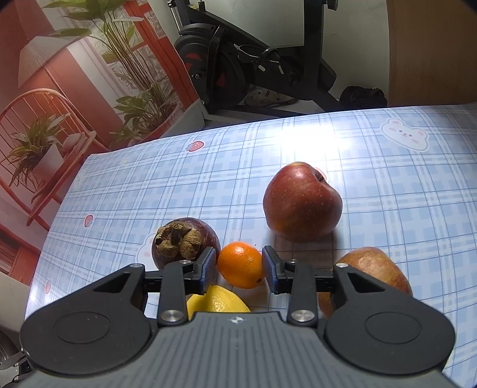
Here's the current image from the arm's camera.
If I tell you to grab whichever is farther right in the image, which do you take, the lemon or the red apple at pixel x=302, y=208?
the red apple
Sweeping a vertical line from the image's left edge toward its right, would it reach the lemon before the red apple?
yes
